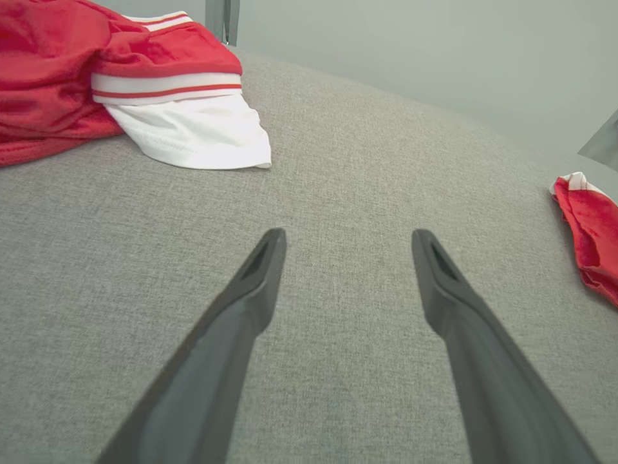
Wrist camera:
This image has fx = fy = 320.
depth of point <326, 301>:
17.6 cm
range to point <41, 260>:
15.9 cm
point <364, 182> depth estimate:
23.8 cm
